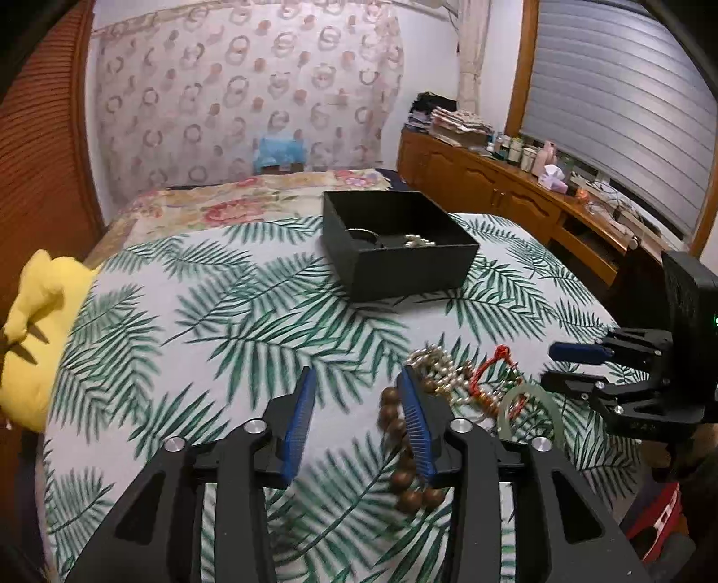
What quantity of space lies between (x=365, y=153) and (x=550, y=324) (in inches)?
82.76

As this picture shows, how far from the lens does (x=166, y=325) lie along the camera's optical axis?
0.663 ft

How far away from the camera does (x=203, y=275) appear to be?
253 millimetres

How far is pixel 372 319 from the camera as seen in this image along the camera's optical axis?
23.7cm

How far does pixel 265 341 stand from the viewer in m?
0.21

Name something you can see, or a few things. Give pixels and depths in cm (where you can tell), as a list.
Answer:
- leaf-print bedcover [202,323]: 21.0 cm
- wooden cabinet [494,189]: 130.7 cm
- open black box [404,274]: 24.0 cm
- yellow plush toy [36,323]
- pearl strand [431,363]
- pale green bangle [532,411]

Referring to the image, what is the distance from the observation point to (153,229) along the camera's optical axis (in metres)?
0.82

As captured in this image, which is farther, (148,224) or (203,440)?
(148,224)

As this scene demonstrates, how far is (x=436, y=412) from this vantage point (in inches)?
3.33

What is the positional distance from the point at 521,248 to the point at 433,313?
25.1 centimetres

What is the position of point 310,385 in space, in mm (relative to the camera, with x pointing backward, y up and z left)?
(-110, -33, 20)

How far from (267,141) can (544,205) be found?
1819 millimetres

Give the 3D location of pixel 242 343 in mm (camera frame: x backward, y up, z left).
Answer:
(-203, -30, 92)

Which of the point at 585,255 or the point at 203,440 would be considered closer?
the point at 203,440

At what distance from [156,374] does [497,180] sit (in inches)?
63.67

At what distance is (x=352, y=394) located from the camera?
0.605 ft

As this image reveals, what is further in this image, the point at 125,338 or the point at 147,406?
the point at 125,338

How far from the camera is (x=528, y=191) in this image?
110.8cm
